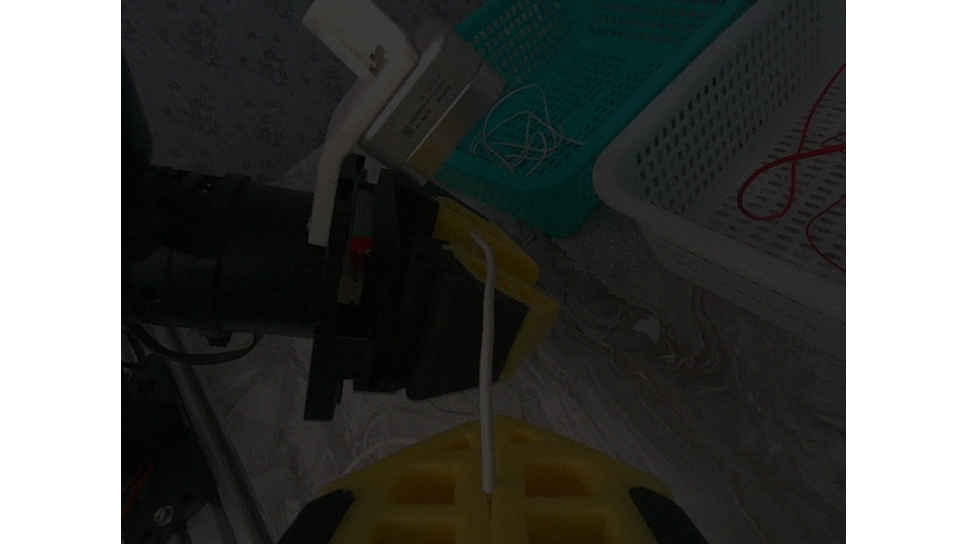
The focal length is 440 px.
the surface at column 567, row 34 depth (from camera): 22.2 inches
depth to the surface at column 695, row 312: 12.6 inches
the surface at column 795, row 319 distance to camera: 10.2 inches
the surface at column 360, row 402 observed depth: 14.1 inches
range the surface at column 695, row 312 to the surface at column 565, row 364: 4.0 inches
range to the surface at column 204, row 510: 13.5 inches
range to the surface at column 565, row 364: 12.8 inches
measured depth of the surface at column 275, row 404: 15.1 inches
